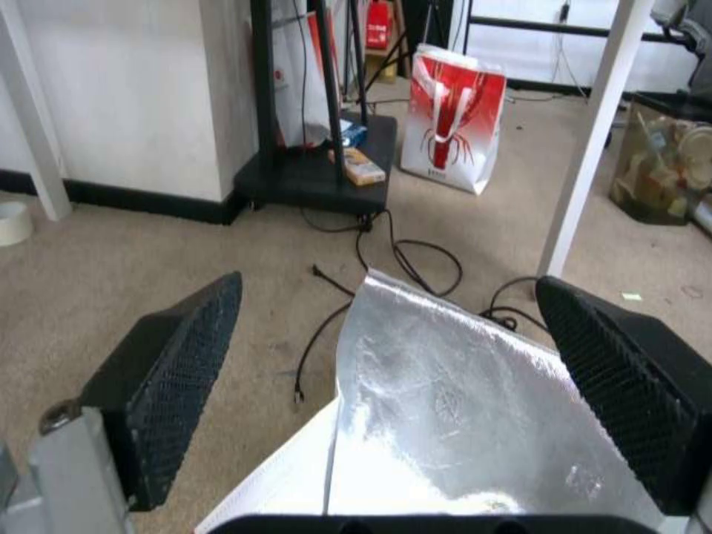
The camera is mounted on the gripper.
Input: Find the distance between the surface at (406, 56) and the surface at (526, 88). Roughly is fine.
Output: ~90 centimetres
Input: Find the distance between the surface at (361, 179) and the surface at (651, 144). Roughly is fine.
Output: ~94 centimetres
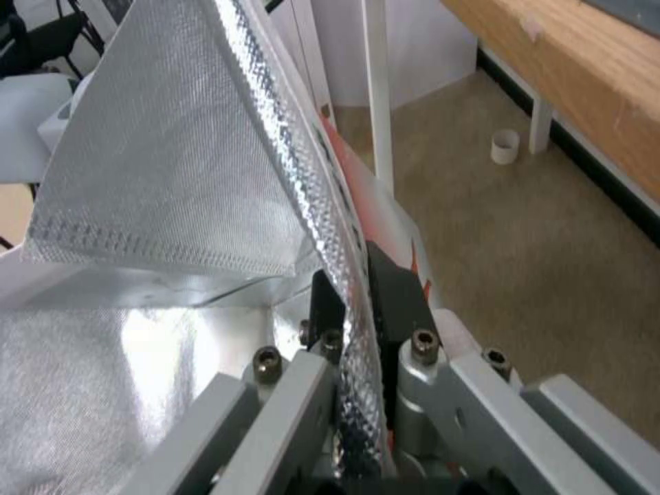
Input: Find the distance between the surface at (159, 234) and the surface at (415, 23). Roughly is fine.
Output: ~130 centimetres
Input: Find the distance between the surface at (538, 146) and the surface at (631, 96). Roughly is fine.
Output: ~114 centimetres
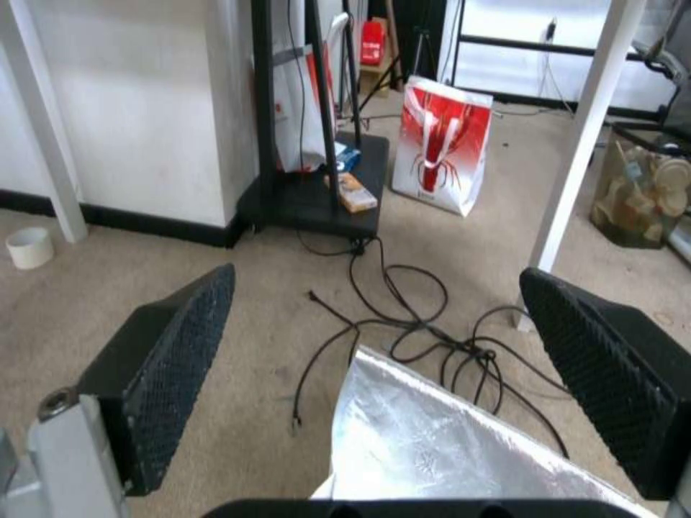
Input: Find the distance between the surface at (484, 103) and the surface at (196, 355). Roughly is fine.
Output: ~120 centimetres
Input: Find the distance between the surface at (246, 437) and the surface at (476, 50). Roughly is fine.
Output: ~258 centimetres
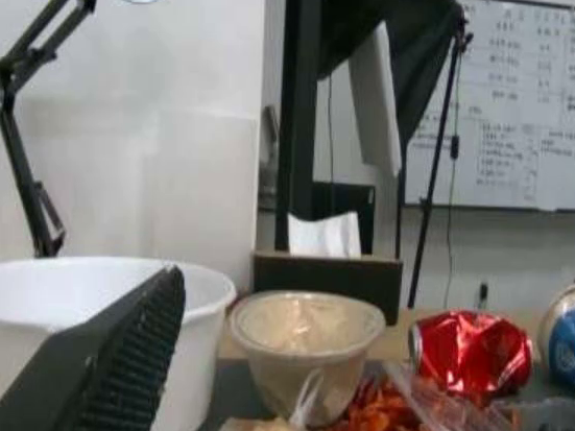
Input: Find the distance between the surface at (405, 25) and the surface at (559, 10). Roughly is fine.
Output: ~176 centimetres
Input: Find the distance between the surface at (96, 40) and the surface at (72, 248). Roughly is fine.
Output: ~24 centimetres
